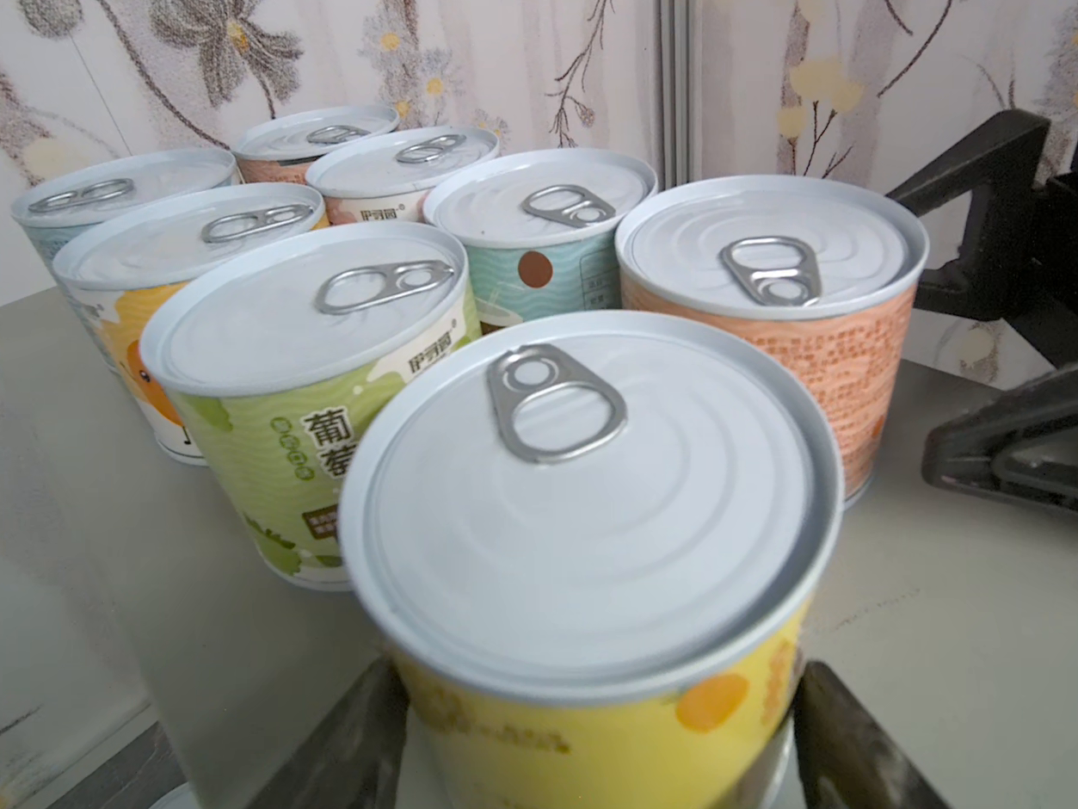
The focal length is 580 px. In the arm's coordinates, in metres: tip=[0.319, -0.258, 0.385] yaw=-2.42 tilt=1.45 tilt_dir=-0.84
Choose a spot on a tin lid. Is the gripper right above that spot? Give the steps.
Tin lid: pixel (589, 498)
Spot straight below the gripper: (594, 683)
Offset right in the image ≈ 0.002 m
Offset up in the image ≈ 0.007 m
Image right, in the arm's axes = (cos(yaw), sin(yaw)) = (cos(-2.42), sin(-2.42)) = (-0.751, -0.661)
Image up, in the arm's axes = (-sin(yaw), cos(yaw)) = (0.661, -0.751)
Move = offset right × image right + offset up × image up = 0.002 × (-0.751, -0.661) + 0.007 × (0.661, -0.751) = (0.003, -0.007) m
Goal = tip + move = (0.319, -0.258) + (0.003, -0.007) = (0.322, -0.265) m
Length of the move = √(0.003² + (-0.007)²) = 0.008 m
Lined up (within 0.02 m)? 0.008 < 0.02, so yes
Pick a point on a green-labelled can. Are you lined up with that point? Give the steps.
Green-labelled can: pixel (280, 351)
Spot straight below the gripper: (594, 683)
Offset right in the image ≈ -0.064 m
Offset up in the image ≈ 0.053 m
Image right, in the arm's axes = (cos(yaw), sin(yaw)) = (cos(-2.42), sin(-2.42)) = (-0.751, -0.661)
Image up, in the arm's axes = (-sin(yaw), cos(yaw)) = (0.661, -0.751)
Move = offset right × image right + offset up × image up = -0.064 × (-0.751, -0.661) + 0.053 × (0.661, -0.751) = (0.083, 0.003) m
Goal = tip + move = (0.319, -0.258) + (0.083, 0.003) = (0.402, -0.255) m
Length of the move = √(0.083² + 0.003²) = 0.083 m
Lined up (within 0.02 m)? 0.083 ≥ 0.02, so no
